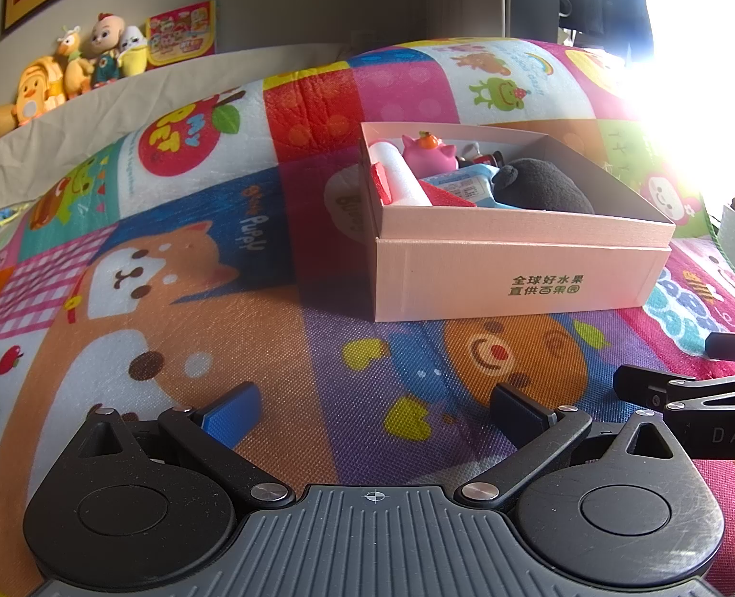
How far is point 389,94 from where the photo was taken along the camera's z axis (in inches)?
13.32

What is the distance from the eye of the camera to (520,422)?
0.354 feet

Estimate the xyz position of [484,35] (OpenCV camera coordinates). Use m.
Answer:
(0.244, -0.557, 0.578)

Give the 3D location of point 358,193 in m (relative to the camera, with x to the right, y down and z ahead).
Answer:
(-0.009, -0.102, 0.339)

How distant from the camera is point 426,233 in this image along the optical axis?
164 millimetres

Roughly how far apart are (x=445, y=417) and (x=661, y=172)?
0.506m

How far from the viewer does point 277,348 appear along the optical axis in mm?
182

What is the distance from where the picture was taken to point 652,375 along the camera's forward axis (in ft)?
0.406

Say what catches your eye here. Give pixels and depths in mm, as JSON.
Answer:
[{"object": "pink cardboard box", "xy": [517, 277], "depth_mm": 181}, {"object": "black plush toy", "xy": [545, 191], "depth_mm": 201}, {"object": "blue packet", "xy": [463, 187], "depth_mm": 210}]

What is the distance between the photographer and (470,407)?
15.2cm

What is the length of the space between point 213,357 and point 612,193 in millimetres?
301

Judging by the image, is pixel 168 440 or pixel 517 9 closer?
pixel 168 440

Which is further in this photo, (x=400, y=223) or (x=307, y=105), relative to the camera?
(x=307, y=105)

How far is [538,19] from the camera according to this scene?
690 millimetres

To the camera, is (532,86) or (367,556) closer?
(367,556)

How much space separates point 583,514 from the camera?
4.7 cm

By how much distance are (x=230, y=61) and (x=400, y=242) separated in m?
0.959

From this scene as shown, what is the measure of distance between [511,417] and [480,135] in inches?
11.15
